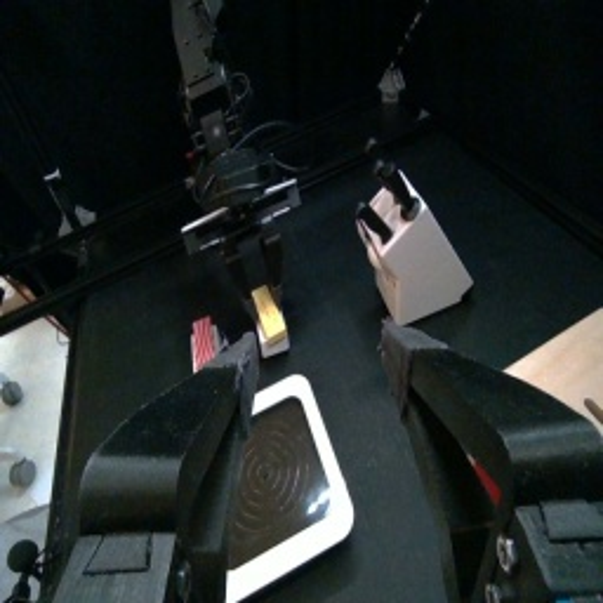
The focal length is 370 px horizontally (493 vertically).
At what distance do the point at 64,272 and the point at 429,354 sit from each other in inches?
39.97

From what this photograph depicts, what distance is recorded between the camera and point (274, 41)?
805mm

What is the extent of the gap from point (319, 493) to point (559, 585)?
0.332 m

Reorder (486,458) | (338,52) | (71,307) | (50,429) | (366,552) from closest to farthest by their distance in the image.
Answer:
1. (486,458)
2. (366,552)
3. (71,307)
4. (338,52)
5. (50,429)

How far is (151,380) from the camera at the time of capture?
1.743 feet

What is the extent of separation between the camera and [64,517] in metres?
0.425

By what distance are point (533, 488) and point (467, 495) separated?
38 mm

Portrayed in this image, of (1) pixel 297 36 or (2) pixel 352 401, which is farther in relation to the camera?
(1) pixel 297 36

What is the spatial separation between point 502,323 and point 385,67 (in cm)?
62.2

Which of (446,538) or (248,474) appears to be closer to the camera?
(446,538)

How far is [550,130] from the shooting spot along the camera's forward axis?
56.7cm

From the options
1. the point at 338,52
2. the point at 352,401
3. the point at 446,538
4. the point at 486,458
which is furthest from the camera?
the point at 338,52

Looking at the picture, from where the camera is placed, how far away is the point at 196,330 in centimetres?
52.5

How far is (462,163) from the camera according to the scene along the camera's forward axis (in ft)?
2.366

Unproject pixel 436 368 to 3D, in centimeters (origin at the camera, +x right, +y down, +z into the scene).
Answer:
(3.7, 1.5, 10.3)

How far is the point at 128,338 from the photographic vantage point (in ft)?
1.958

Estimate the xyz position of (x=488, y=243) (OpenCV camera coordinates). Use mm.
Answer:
(286, -64, 568)

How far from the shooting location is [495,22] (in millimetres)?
601

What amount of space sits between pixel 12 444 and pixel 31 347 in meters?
0.523

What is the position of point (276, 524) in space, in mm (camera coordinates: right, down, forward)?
(-26, 166, 363)

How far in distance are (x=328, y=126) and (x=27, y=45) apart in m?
0.635

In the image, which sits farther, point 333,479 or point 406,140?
point 406,140

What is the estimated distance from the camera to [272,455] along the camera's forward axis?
0.408 metres
